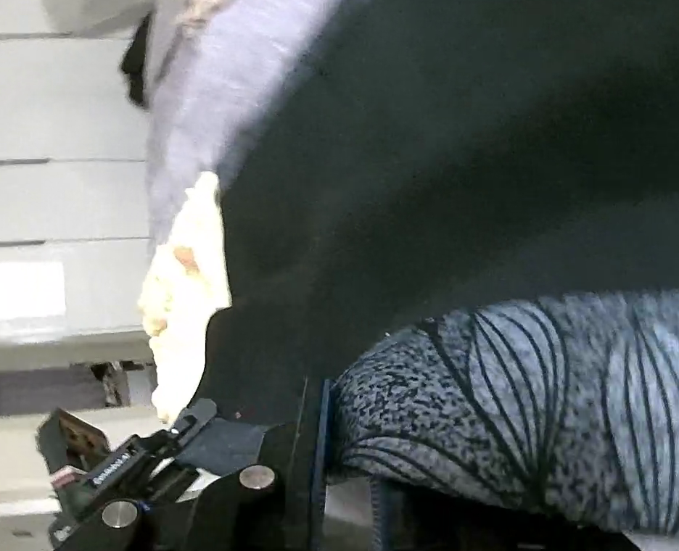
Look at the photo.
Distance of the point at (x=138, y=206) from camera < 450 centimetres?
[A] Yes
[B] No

[A] Yes

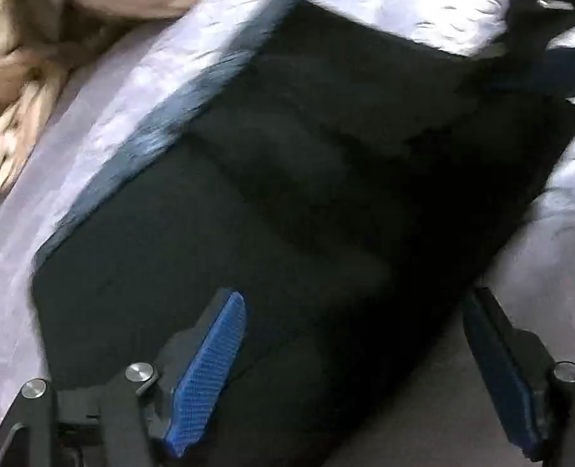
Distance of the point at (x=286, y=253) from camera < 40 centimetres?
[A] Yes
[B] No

[A] Yes

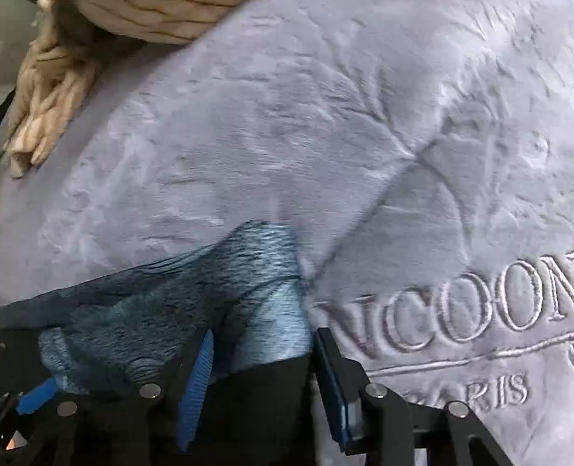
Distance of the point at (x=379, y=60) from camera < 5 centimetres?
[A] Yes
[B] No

[B] No

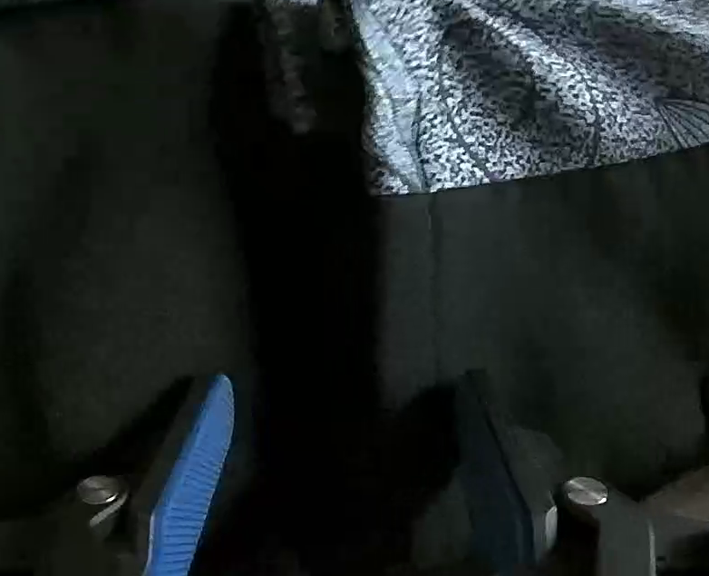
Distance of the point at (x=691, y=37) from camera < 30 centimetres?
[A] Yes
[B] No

[A] Yes

